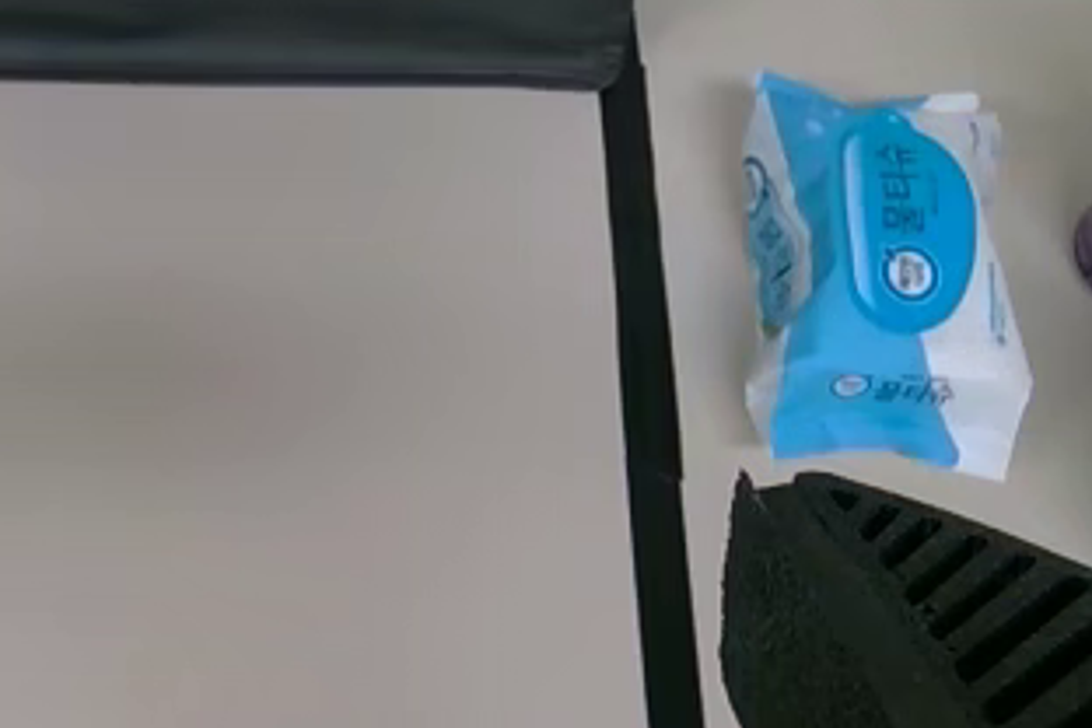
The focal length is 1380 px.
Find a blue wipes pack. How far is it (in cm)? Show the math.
Pixel: (890, 334)
Endpoints: (884, 104), (889, 451)
Size in the image = sqrt((889 - 884)^2 + (451 - 104)^2) = 347 px
Actual size ≈ 11.9 cm
Depth = focal length * actual size / size in the image = 1380 * 11.9 / 347 = 47.3 cm
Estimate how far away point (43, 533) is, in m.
0.461
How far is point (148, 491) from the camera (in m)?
0.468
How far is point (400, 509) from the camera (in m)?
0.467
